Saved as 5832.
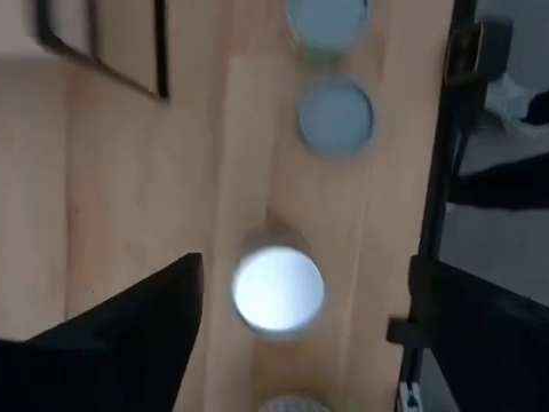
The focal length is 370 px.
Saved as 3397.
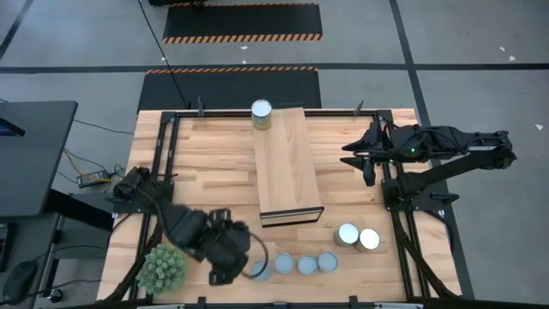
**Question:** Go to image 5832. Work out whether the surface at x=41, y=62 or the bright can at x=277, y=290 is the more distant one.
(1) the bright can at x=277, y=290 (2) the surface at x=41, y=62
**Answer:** (2) the surface at x=41, y=62

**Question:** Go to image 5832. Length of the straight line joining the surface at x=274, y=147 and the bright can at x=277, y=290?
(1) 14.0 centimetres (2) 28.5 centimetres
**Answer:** (1) 14.0 centimetres

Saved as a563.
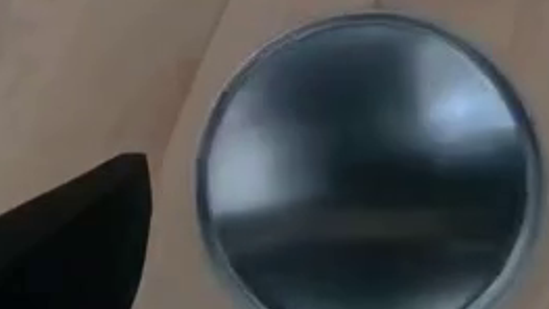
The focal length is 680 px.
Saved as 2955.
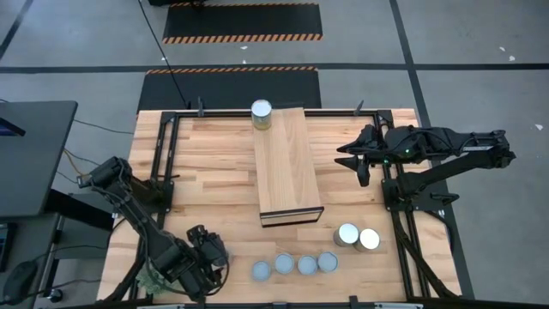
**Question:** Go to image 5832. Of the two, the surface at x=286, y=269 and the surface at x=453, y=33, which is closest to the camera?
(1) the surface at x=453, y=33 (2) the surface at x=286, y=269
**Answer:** (2) the surface at x=286, y=269

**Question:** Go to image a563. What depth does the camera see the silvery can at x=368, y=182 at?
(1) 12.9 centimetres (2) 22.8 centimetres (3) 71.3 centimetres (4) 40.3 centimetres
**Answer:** (1) 12.9 centimetres

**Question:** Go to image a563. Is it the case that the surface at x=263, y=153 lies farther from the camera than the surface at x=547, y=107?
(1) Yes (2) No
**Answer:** (2) No

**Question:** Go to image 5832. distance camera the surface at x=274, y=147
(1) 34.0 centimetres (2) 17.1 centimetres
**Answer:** (1) 34.0 centimetres

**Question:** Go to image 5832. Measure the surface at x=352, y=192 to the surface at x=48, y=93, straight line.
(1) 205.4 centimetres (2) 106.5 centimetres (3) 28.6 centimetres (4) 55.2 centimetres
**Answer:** (3) 28.6 centimetres

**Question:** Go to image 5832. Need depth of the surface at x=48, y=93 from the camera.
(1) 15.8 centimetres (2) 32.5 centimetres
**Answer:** (2) 32.5 centimetres

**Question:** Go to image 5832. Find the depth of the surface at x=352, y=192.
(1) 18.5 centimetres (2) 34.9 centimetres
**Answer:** (2) 34.9 centimetres

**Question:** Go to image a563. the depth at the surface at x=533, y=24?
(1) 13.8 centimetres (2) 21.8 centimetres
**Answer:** (2) 21.8 centimetres

